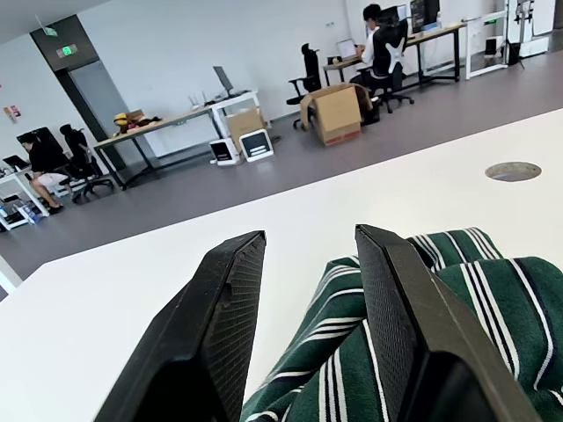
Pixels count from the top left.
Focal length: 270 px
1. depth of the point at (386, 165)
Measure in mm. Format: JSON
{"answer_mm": 466}
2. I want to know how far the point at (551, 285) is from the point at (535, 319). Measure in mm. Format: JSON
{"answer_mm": 25}
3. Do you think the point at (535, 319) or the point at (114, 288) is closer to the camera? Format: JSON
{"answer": "point at (535, 319)"}
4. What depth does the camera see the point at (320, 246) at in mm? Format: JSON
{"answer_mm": 346}
